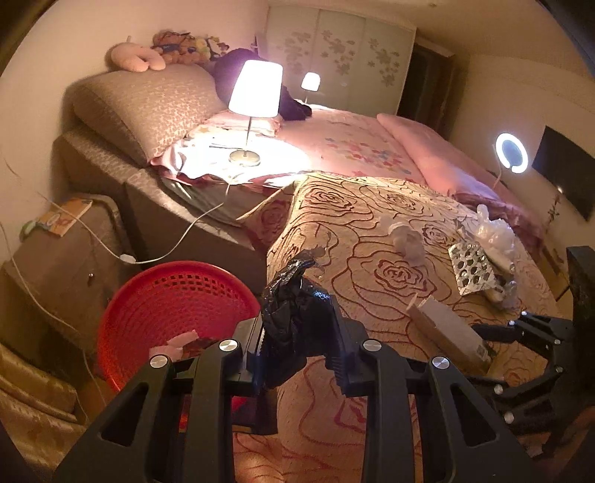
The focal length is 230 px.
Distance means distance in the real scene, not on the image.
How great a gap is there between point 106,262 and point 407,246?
2.806ft

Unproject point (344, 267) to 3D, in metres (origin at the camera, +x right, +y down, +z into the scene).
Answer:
(0.049, 0.021, 0.234)

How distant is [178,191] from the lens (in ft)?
2.206

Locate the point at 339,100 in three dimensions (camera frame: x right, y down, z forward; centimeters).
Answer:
(63.5, -221.0, 292.3)

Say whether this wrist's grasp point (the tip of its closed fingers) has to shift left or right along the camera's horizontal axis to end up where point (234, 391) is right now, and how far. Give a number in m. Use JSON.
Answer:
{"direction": "left", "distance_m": 0.021}

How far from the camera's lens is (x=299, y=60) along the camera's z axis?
2572 mm

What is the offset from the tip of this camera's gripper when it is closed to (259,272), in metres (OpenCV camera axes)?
(-0.132, 0.055, 0.666)

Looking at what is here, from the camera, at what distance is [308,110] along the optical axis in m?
1.513

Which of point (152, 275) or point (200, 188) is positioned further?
point (200, 188)

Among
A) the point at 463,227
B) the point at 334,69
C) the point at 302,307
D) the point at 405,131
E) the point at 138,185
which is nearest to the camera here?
the point at 302,307

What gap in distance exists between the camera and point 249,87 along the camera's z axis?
56.7 centimetres

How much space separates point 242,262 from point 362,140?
0.945 m

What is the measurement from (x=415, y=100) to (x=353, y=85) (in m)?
1.521

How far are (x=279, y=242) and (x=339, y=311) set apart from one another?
253 mm

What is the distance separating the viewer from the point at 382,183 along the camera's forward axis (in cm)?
44.3

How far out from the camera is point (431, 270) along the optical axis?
0.255m

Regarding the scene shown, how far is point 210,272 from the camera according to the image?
11.15 inches

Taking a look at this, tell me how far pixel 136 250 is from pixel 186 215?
0.327 m

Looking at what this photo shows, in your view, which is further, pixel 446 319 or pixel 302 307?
pixel 446 319

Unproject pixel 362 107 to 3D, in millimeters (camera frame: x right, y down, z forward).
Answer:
(989, -2140, 2942)

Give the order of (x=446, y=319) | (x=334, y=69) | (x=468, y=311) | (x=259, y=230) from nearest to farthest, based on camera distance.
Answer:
(x=446, y=319)
(x=468, y=311)
(x=259, y=230)
(x=334, y=69)

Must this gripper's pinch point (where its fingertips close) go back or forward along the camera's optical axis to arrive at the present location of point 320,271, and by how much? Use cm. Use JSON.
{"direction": "forward", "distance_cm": 9.4}

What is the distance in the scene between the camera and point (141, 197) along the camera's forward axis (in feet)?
2.028

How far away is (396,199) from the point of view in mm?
375

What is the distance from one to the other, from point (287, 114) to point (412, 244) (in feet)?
4.418

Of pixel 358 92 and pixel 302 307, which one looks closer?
pixel 302 307

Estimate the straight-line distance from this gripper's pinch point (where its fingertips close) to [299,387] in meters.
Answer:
0.067
